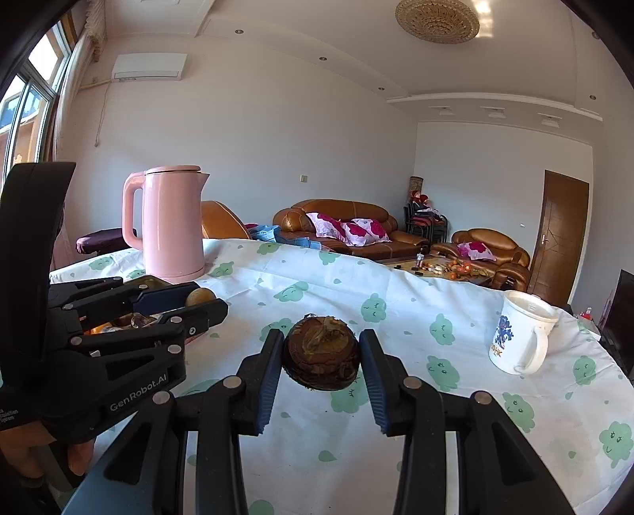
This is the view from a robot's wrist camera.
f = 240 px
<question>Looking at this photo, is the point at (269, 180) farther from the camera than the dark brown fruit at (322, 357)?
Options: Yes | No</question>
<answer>Yes</answer>
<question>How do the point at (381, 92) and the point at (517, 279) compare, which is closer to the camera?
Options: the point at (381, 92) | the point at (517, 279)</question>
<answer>the point at (517, 279)</answer>
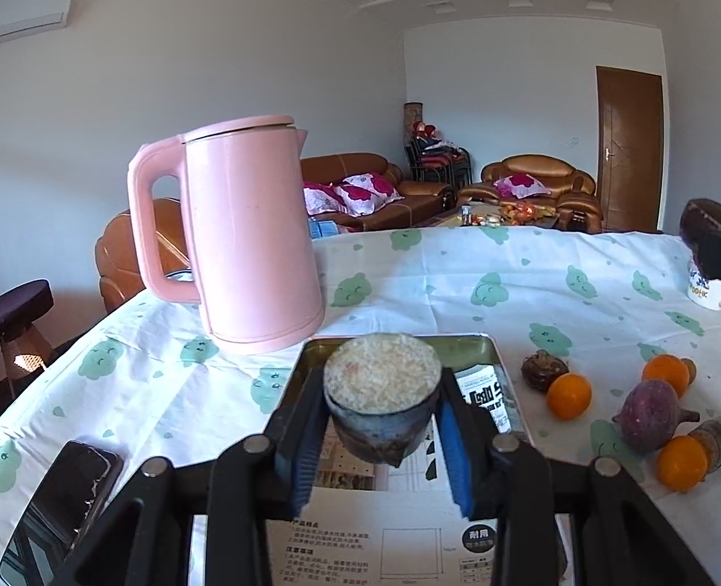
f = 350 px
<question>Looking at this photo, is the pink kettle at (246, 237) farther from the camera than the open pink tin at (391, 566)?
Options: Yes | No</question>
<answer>Yes</answer>
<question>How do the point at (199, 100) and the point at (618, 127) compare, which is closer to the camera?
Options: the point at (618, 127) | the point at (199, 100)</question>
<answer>the point at (199, 100)</answer>
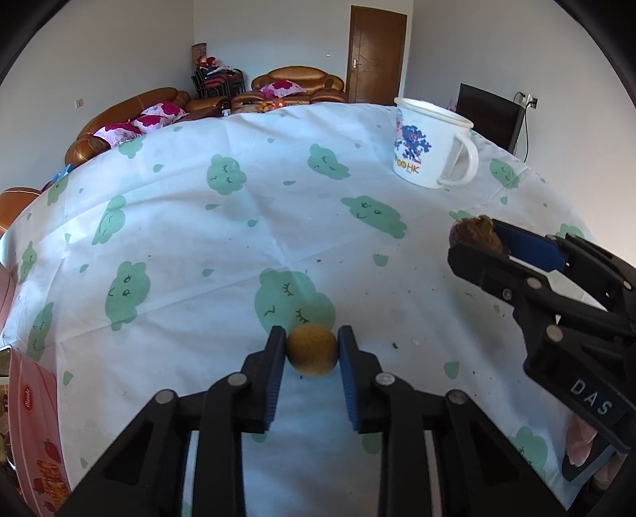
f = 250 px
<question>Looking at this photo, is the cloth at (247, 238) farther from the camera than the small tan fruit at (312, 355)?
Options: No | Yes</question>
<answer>Yes</answer>
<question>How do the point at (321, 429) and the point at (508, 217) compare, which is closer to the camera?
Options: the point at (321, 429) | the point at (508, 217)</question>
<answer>the point at (321, 429)</answer>
